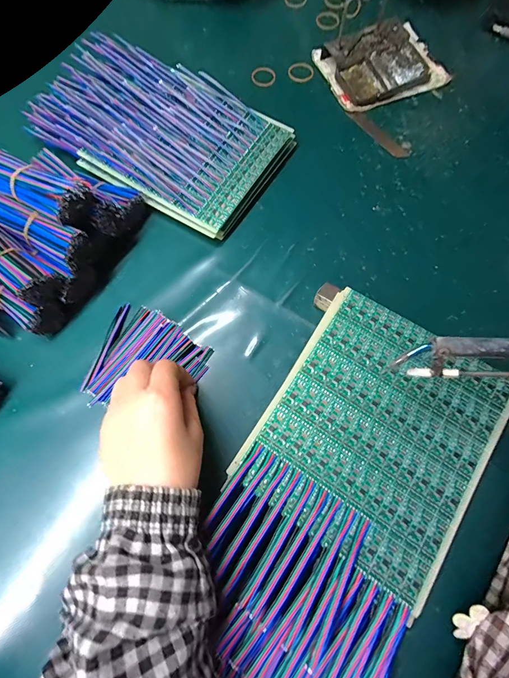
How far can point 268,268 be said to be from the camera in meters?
0.362

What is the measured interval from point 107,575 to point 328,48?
1.973 ft

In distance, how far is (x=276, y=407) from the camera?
274mm

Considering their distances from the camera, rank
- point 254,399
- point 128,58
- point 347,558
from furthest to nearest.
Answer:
point 128,58
point 254,399
point 347,558

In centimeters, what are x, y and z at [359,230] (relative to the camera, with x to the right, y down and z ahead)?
(12.0, -12.5, 37.1)

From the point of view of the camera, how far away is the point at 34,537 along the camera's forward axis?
0.439 meters

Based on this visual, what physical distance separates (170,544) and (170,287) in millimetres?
244

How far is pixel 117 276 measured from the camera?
36.3cm

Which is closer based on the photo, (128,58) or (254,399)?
(254,399)

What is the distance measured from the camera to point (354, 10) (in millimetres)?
487

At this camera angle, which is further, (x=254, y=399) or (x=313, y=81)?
(x=313, y=81)

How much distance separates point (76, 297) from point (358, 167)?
0.359 metres

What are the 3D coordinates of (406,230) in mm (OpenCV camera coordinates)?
(174, -125, 372)

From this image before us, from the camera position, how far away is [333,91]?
43.9 cm

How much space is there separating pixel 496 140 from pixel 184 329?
0.455 meters

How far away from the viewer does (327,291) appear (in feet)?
1.046

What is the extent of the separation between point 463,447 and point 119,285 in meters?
0.360

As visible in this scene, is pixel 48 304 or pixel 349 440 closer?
pixel 349 440

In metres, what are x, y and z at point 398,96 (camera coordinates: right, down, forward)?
(0.191, -0.321, 0.431)

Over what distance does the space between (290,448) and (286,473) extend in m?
0.019

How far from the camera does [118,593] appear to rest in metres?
0.177

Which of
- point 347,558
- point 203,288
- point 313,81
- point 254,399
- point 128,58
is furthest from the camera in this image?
point 313,81

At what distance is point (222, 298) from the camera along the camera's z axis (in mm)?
349
